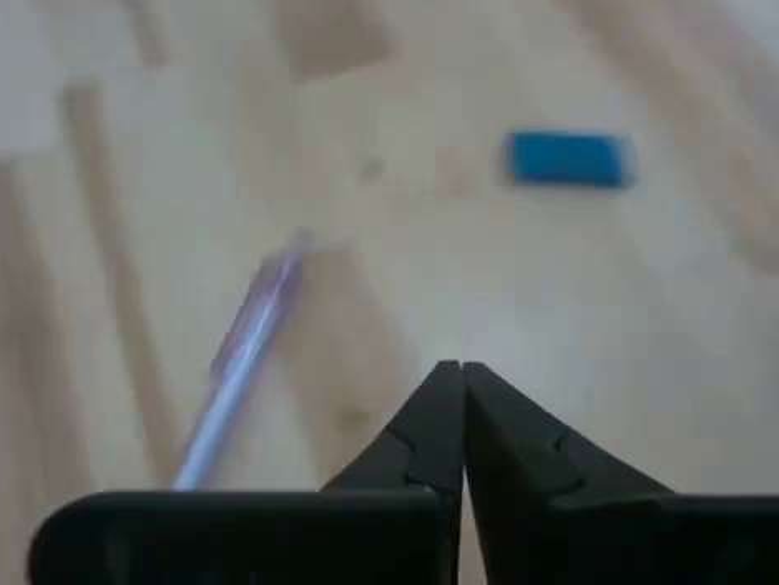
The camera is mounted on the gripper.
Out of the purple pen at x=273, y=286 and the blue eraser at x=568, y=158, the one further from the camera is the blue eraser.
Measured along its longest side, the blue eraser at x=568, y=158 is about 4.7 cm.
